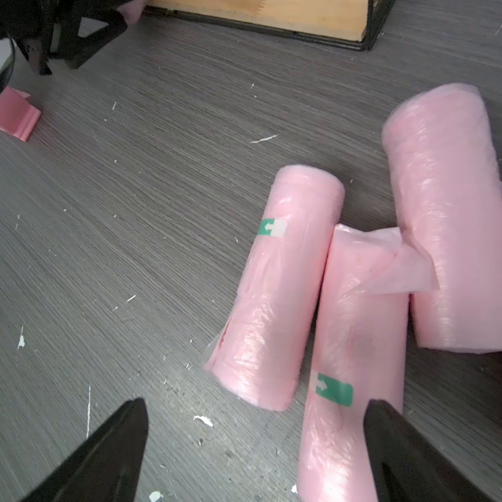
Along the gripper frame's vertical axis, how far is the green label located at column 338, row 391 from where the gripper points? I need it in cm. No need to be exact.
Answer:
down: 3 centimeters
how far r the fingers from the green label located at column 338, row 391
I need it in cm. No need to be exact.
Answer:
6 centimeters
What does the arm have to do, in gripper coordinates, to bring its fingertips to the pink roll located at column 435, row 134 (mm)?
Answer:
right: 97 millimeters, up: 73 millimeters, forward: 106 millimeters
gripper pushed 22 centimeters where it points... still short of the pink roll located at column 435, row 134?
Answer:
no
